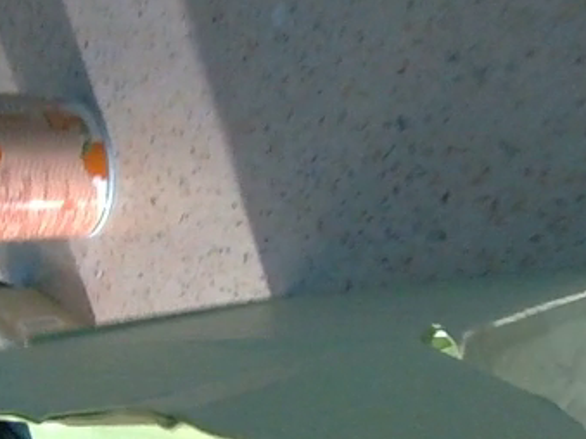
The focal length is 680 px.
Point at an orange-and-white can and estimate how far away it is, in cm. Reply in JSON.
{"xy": [18, 163], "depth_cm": 31.0}
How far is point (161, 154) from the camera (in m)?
0.314
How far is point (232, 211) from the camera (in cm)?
28.4
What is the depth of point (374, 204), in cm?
23.1
